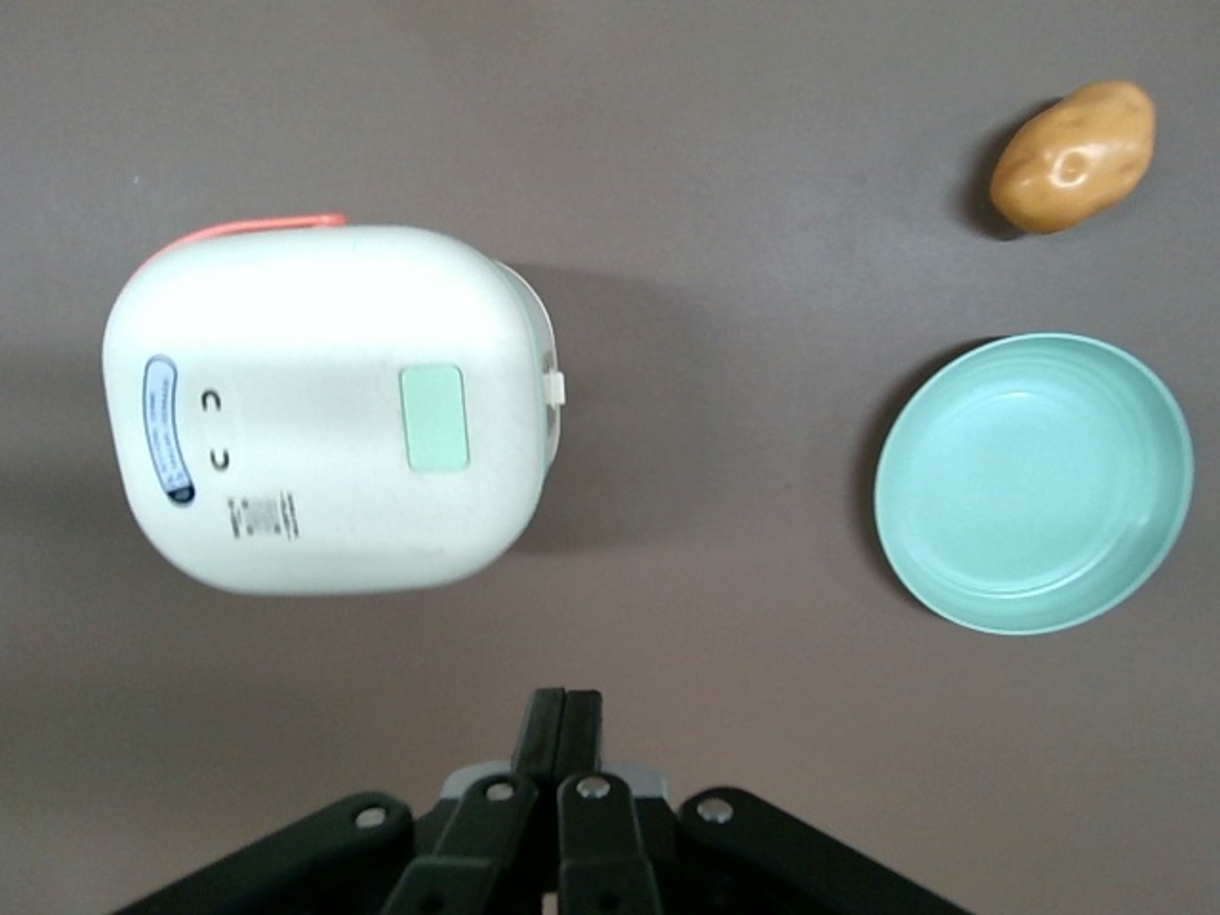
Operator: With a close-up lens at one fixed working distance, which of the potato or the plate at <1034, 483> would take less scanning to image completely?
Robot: the potato
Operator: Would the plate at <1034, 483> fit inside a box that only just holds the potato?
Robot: no
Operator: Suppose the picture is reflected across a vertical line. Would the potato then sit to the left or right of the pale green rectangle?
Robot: left
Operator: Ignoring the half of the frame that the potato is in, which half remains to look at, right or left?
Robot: left
